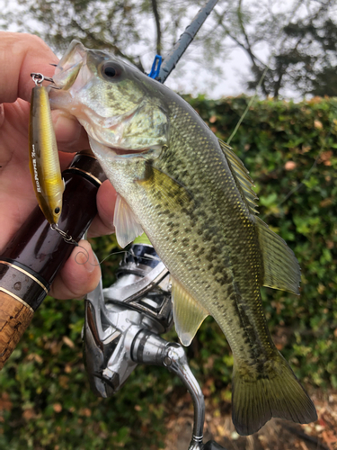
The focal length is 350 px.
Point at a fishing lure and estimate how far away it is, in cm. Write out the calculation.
Location: (45, 153)
Edge pixels: (36, 74), (54, 225)
Size in pixels = sqrt((54 - 36)^2 + (225 - 74)^2) = 152 px
Actual size: about 6.0 cm
Distance = focal length * actual size / size in pixels = 350 * 6.0 / 152 = 13.8 cm
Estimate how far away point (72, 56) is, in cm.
15.3
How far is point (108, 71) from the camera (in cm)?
16.1
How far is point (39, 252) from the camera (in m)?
0.17
